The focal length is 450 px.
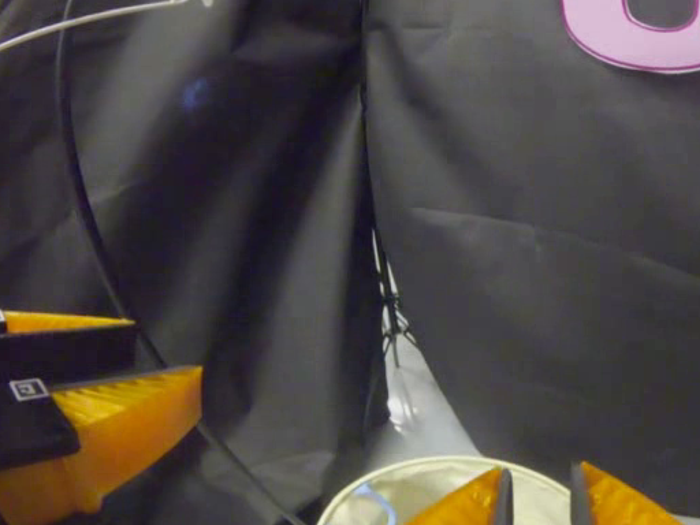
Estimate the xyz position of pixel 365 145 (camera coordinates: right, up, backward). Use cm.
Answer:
(1.7, 25.0, -81.0)

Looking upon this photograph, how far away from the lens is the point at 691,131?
1.250ft

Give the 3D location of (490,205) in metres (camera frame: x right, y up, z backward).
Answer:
(0.214, 0.102, -0.644)

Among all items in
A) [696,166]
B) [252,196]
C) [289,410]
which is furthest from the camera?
[289,410]

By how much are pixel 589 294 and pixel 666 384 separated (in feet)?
0.692

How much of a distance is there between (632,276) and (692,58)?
0.356 meters

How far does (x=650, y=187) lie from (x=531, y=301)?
28.7 centimetres

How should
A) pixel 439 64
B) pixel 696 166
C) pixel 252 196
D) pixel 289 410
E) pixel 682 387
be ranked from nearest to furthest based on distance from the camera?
1. pixel 696 166
2. pixel 682 387
3. pixel 439 64
4. pixel 252 196
5. pixel 289 410

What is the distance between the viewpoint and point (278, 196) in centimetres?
76.5

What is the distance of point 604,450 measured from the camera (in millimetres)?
636

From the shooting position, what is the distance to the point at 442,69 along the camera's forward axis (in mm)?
618

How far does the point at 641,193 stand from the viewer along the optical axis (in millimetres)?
455

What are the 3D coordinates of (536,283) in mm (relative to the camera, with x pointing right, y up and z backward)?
(288, -37, -625)

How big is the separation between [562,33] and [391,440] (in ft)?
3.923

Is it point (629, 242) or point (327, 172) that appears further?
point (327, 172)

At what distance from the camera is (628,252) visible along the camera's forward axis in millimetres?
493

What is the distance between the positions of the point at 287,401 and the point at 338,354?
0.606 feet

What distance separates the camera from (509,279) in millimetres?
662

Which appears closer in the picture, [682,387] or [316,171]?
[682,387]

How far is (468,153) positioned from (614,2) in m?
0.343

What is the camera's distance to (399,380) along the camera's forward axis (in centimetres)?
106.6

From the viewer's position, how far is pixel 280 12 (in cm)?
58.9
